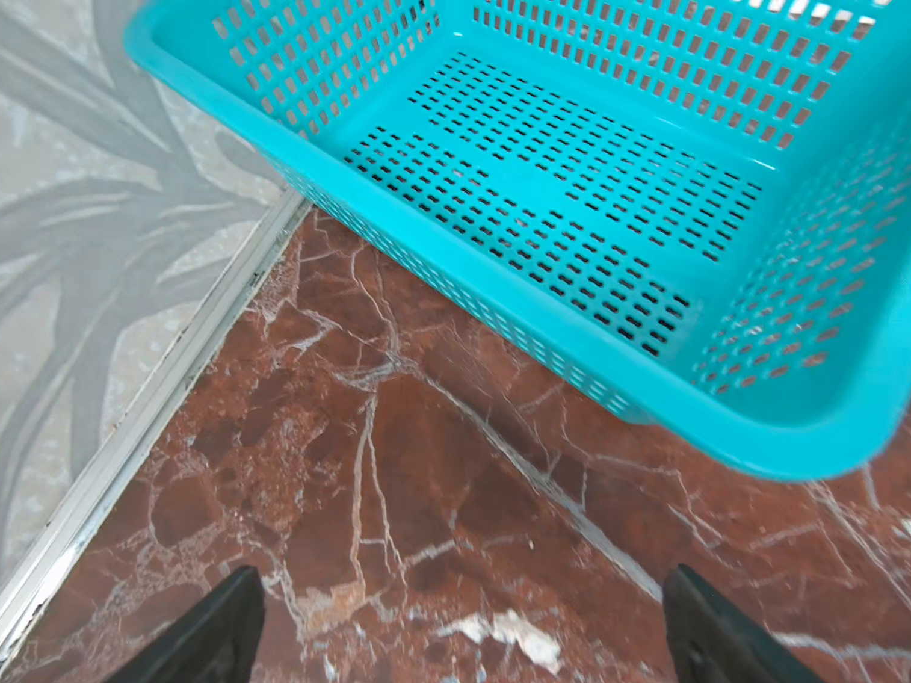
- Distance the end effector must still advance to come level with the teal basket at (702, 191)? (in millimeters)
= 216
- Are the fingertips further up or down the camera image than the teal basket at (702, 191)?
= down
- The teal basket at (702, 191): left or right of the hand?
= right
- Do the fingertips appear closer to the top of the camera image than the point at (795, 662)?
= yes
